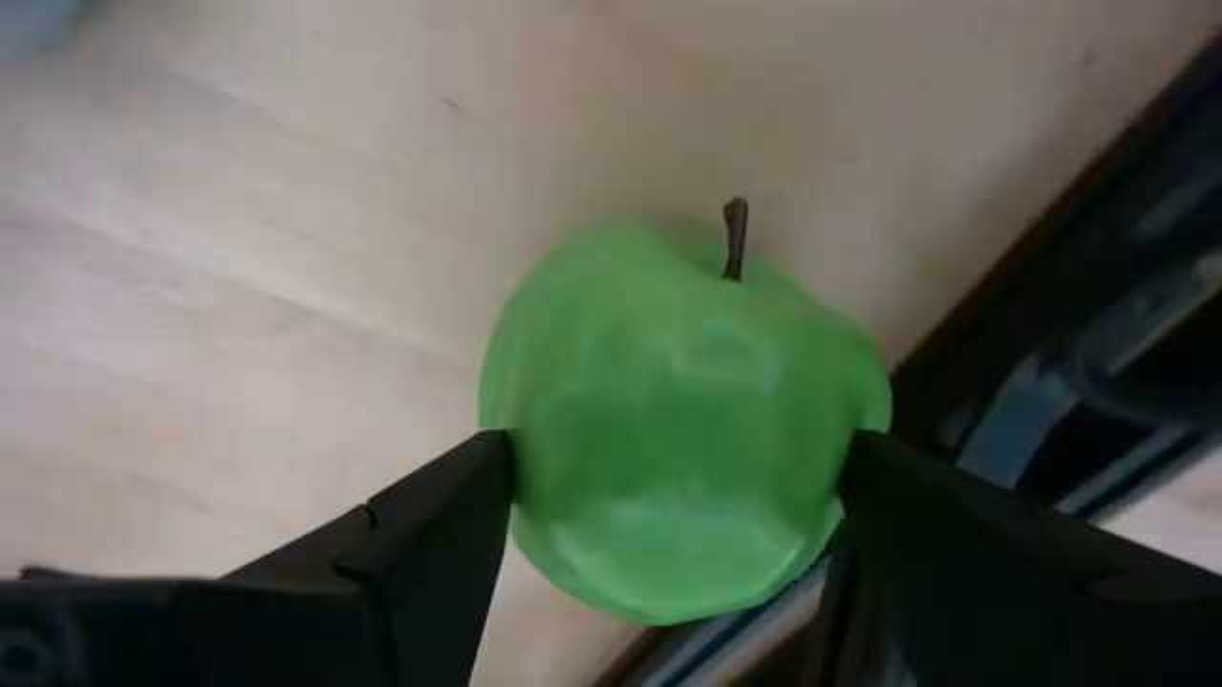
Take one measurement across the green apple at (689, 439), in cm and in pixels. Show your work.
Real size ≈ 6.9 cm
Edges: (532, 270), (809, 568)
Apparent size = √((809 - 532)² + (568 - 270)²) = 407 px
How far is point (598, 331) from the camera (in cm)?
9.2
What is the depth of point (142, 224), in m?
0.13
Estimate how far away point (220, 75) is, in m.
0.11
